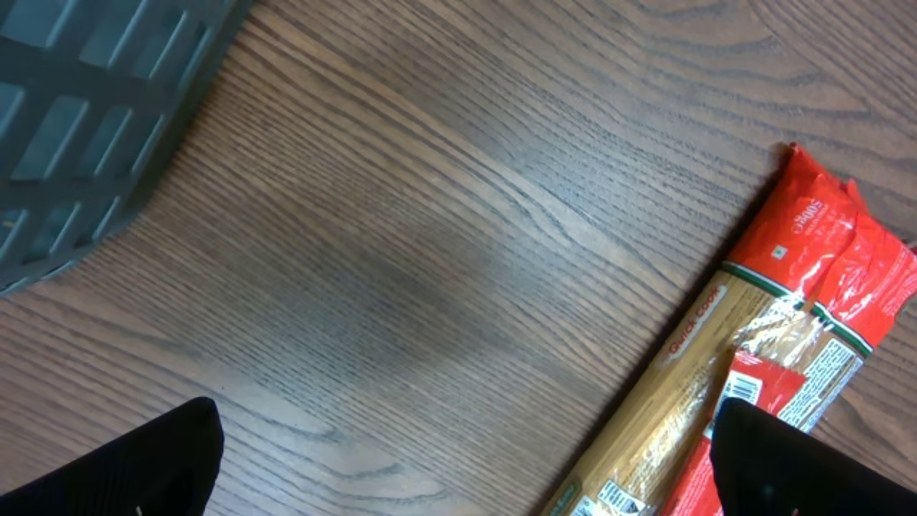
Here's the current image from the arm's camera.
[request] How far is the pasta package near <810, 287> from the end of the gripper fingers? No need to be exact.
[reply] 8 inches
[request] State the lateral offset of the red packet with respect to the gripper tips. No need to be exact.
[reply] Right 5 inches
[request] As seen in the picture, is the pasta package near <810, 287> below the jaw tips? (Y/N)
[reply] N
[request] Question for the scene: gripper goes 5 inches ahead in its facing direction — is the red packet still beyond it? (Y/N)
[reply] N
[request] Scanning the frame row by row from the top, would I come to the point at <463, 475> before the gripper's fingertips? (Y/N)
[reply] N
